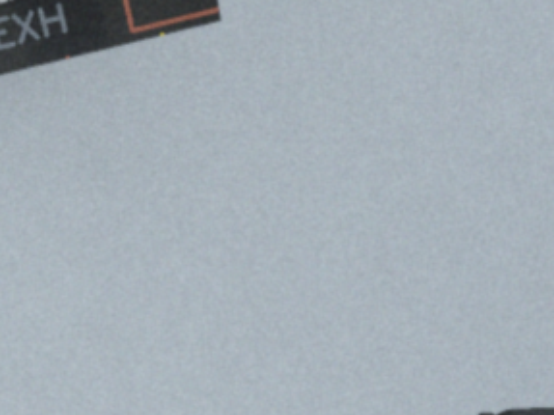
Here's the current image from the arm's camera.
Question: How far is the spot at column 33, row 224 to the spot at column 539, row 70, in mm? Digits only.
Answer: 160

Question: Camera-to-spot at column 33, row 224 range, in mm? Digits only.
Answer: 258

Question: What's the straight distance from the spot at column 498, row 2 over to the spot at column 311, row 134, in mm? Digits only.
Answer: 64

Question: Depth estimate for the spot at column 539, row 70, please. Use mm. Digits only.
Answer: 278

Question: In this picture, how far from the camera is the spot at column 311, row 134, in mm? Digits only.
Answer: 268

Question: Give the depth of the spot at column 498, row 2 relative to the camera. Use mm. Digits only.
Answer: 265

